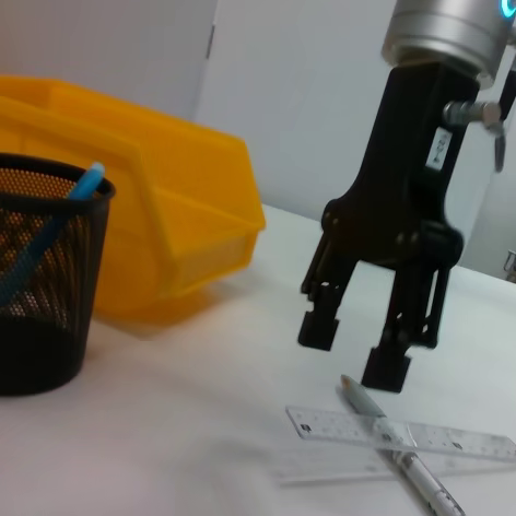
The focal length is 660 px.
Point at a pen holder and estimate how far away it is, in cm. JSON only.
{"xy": [44, 288], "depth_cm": 32.8}
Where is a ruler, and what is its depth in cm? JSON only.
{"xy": [329, 425], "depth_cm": 35.0}
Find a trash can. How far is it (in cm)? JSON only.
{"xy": [165, 243], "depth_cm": 41.2}
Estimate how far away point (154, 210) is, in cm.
40.9
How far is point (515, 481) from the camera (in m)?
0.381
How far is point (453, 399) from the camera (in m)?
0.461
